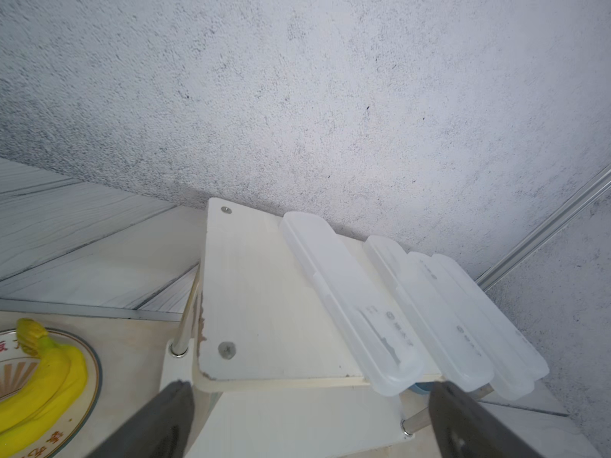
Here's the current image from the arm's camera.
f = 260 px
Input: In the actual world, the spot at pixel (x=106, y=300) is how far from the spot at pixel (x=480, y=262)?
Output: approximately 36 inches
Input: From the camera's point of view, is the spot at pixel (x=179, y=438) or the spot at pixel (x=480, y=262) farther away?
Output: the spot at pixel (x=480, y=262)
Input: What is the distance between the spot at pixel (x=402, y=41) and the spot at pixel (x=373, y=321), measured point to point?
Output: approximately 13 inches
Input: What's the length of the vector from the spot at pixel (x=375, y=370) to the spot at pixel (x=422, y=24)?
Output: approximately 15 inches
